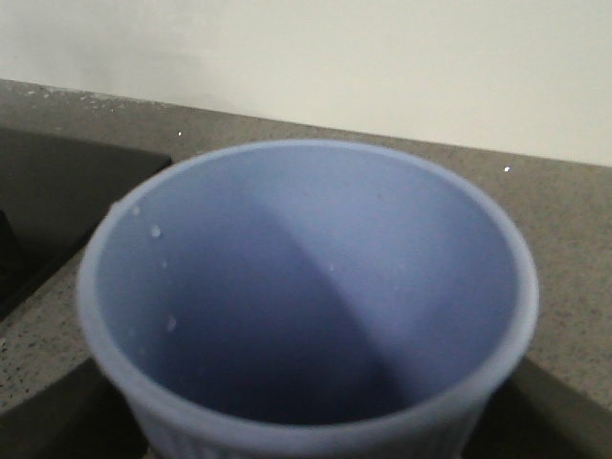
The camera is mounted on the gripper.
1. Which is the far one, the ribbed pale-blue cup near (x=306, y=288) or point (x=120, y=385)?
The ribbed pale-blue cup near (x=306, y=288) is deeper.
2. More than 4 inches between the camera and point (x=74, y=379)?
No.
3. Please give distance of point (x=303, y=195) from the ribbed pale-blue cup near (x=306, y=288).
Around 2.8 centimeters.
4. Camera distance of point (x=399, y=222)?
It's 12.2 centimeters away.
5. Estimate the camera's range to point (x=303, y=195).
Approximately 12.7 centimeters.
